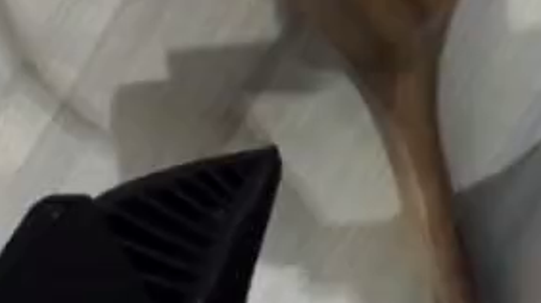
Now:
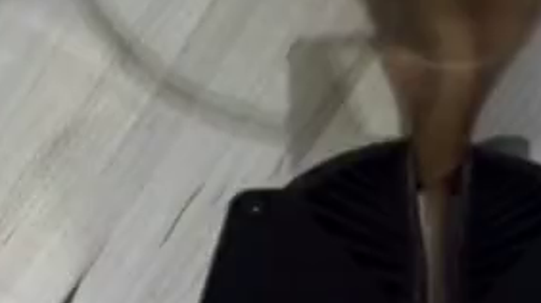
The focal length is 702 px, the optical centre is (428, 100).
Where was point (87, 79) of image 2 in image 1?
out of view
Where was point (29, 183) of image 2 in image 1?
out of view
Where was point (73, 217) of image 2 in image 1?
out of view
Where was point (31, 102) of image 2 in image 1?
out of view
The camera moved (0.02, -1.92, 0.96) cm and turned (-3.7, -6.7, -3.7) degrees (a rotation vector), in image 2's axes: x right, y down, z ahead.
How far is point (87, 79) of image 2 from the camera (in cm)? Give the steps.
In image 1: out of view, so can't triangulate
Estimated depth ≈ 19.4 cm
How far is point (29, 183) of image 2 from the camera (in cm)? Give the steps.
In image 1: out of view, so can't triangulate
Estimated depth ≈ 20.3 cm
